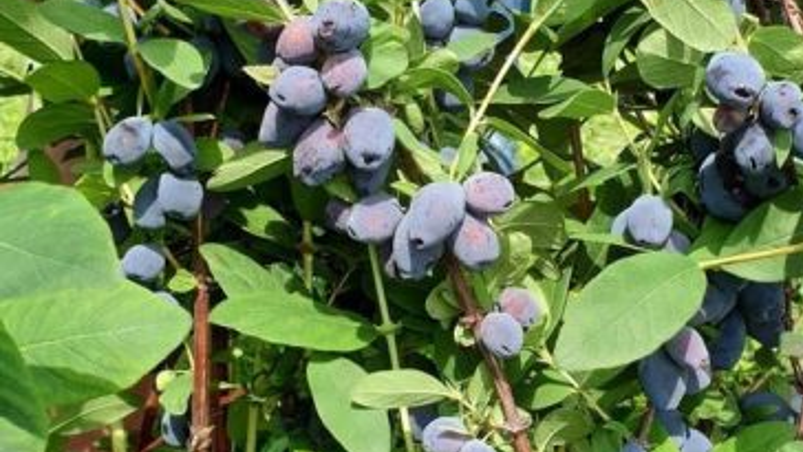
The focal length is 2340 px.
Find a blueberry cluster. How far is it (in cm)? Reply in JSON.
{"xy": [753, 135], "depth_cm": 59.2}
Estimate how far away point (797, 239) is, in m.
0.607
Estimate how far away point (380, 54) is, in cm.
58.8
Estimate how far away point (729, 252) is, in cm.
61.0
